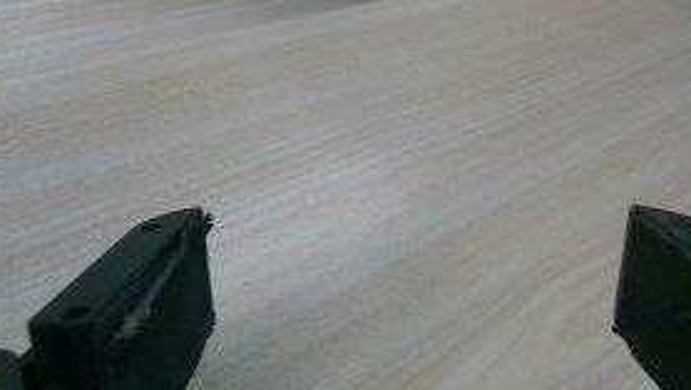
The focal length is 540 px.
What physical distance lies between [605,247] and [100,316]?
16.6 cm

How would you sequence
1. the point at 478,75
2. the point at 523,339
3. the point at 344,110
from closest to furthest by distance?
the point at 523,339 → the point at 344,110 → the point at 478,75

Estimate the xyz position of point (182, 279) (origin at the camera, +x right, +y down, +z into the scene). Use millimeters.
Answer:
(-25, 13, 84)

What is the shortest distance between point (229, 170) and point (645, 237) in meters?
0.105

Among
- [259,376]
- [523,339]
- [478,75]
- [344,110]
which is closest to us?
[259,376]

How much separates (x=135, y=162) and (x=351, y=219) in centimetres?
6.0

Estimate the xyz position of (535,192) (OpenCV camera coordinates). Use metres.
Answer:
(0.066, -0.001, 0.183)

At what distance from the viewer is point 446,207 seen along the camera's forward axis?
0.168 meters

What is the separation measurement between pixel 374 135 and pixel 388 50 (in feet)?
0.131

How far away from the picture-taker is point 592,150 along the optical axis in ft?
0.669

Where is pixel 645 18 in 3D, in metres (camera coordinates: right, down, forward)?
(0.154, -0.091, 0.268)

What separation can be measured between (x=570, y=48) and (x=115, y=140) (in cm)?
18.9

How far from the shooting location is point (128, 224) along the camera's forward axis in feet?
0.441

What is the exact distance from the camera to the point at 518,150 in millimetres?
191

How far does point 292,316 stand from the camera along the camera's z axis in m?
0.136

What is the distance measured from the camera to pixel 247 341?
129mm

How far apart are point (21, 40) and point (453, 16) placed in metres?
0.150

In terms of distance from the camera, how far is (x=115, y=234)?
132 millimetres

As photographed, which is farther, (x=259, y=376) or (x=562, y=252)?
(x=562, y=252)

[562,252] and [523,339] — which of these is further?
[562,252]

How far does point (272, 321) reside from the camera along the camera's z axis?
13.3cm

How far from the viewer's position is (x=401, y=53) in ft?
0.641

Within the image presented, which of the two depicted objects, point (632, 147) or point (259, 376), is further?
point (632, 147)
